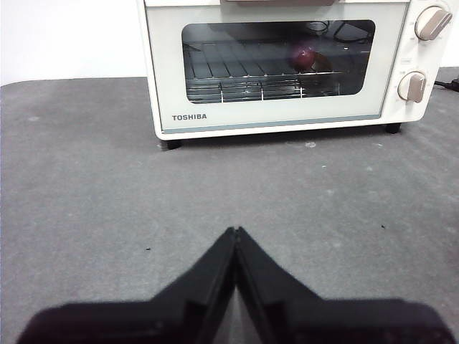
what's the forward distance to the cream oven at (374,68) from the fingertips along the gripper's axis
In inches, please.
12.3 in.
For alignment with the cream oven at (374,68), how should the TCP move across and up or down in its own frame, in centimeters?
Right 16.8 cm / up 5.0 cm.
